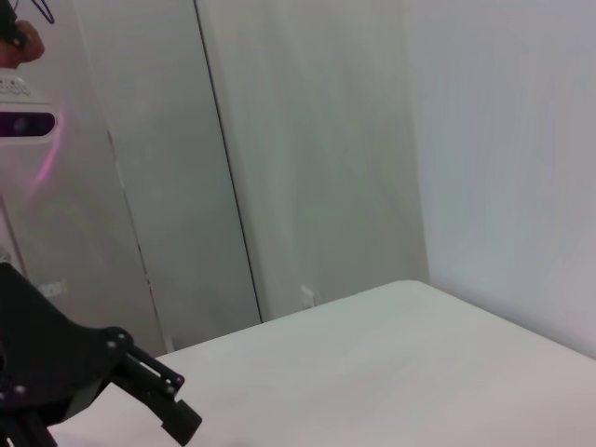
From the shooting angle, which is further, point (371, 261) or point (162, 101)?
point (162, 101)

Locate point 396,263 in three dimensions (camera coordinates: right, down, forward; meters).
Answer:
(0.175, 0.072, 1.073)

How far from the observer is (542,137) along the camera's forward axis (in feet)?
1.738

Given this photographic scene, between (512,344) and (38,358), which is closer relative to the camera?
(38,358)

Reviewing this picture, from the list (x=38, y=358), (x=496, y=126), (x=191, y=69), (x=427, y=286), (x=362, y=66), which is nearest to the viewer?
(x=38, y=358)

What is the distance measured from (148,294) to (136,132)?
0.526 metres

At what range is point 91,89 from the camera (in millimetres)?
1680

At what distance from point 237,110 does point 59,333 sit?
4.612 feet

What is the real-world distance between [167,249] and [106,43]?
64.8cm

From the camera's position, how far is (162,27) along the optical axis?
1678mm

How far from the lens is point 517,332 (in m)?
0.612

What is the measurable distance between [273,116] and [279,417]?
3.243 ft

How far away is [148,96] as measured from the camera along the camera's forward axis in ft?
5.637

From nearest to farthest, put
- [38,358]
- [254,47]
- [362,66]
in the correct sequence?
[38,358], [362,66], [254,47]

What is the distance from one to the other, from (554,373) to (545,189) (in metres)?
0.173

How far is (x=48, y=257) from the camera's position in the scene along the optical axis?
1.738 meters

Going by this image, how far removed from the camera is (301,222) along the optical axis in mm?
1427

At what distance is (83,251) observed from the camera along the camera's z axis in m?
1.773

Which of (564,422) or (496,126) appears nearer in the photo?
(564,422)

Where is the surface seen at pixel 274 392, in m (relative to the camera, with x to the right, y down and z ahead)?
(-0.030, 0.169, 0.572)

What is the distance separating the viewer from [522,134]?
0.550m

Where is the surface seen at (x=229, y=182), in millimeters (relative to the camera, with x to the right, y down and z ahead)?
(-243, -140, 1830)

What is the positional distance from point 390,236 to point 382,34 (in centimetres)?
36.3
